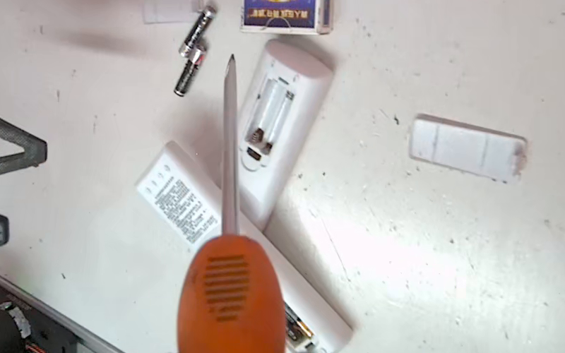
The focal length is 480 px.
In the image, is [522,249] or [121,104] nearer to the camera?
[522,249]

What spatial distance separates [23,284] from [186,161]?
35.4 centimetres

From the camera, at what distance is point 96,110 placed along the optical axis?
0.429 m

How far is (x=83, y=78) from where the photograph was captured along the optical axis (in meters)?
0.427

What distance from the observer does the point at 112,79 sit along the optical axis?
40.9 cm

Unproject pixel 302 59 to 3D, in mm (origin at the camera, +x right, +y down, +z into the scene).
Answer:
(11, -72, 303)

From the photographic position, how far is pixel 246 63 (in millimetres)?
341

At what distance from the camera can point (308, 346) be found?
0.353 meters

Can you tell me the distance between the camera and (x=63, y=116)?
45.3 cm

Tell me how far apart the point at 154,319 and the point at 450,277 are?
276 millimetres

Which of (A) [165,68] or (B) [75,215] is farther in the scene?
(B) [75,215]

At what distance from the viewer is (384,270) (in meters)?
0.333

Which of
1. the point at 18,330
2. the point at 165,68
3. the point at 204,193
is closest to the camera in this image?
the point at 204,193

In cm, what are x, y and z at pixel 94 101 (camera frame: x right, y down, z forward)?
(-17.8, -6.7, 42.7)

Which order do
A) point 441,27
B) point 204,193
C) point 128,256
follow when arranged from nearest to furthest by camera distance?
point 441,27, point 204,193, point 128,256

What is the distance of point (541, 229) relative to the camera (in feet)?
0.925

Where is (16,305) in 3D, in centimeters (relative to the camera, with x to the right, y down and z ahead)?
(-31.8, 14.1, 55.9)

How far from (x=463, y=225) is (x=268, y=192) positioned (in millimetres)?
125

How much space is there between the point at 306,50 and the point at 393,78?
0.060 metres

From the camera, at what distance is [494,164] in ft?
0.926

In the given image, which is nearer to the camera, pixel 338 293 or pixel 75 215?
pixel 338 293

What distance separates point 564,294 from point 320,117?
0.165 metres
